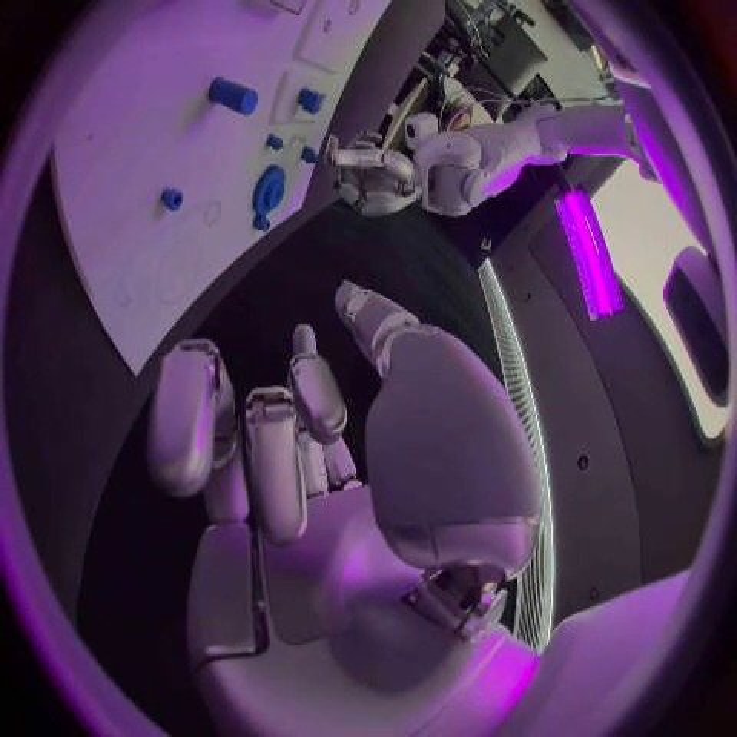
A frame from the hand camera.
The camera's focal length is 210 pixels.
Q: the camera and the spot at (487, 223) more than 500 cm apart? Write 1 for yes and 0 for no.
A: 0
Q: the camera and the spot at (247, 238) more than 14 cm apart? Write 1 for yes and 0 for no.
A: 1
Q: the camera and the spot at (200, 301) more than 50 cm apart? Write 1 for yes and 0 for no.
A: 0
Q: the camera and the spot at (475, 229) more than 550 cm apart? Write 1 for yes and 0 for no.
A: 0
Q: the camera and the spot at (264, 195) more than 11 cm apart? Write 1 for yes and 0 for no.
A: 1
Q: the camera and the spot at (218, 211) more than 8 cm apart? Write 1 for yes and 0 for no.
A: 1
